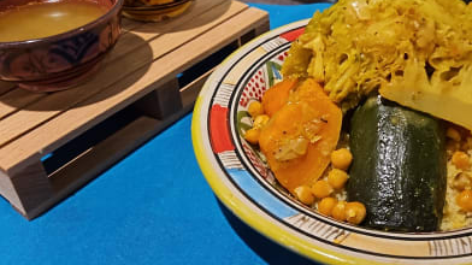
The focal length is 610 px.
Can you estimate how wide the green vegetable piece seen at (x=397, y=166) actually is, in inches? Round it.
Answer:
3
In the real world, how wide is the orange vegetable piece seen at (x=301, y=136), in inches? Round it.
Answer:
2
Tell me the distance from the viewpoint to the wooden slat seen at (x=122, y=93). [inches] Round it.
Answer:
20
